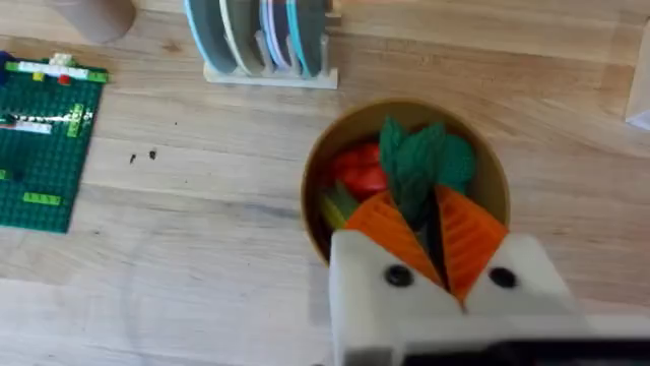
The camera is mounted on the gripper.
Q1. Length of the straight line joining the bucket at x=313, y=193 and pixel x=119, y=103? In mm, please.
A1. 235

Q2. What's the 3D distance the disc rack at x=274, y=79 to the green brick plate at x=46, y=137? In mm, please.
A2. 226

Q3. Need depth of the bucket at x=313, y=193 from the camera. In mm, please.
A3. 272

